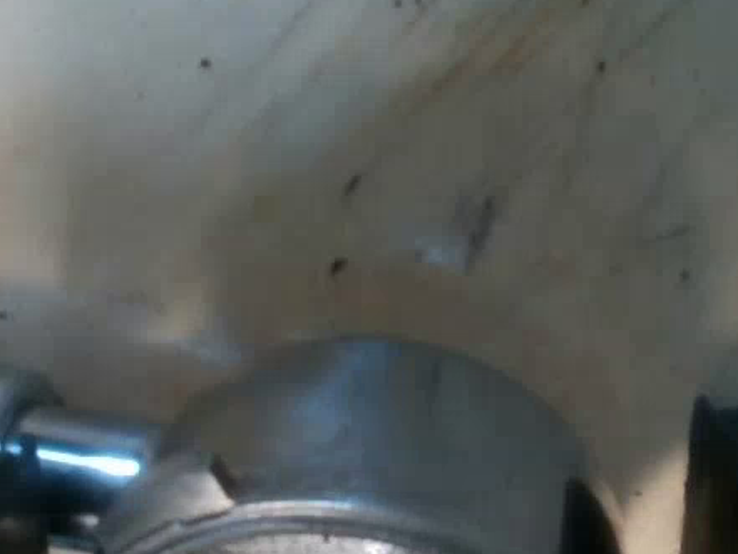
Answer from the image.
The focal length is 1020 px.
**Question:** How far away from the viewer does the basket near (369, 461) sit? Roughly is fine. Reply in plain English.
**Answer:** Its depth is about 9 cm.

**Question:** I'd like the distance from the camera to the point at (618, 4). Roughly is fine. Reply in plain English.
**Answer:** Approximately 10 cm.

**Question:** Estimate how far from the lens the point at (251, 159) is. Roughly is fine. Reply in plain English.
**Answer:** It's about 12 cm away.

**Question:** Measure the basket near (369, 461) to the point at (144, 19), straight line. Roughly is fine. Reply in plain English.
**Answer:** My estimate is 5 cm.

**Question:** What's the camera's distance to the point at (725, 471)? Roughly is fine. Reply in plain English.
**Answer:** Looks like 11 cm.

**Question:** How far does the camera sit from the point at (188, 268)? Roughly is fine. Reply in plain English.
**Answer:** The camera is 13 cm from the point at (188, 268).

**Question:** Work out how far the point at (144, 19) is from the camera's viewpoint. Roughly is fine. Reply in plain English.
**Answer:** Roughly 11 cm.

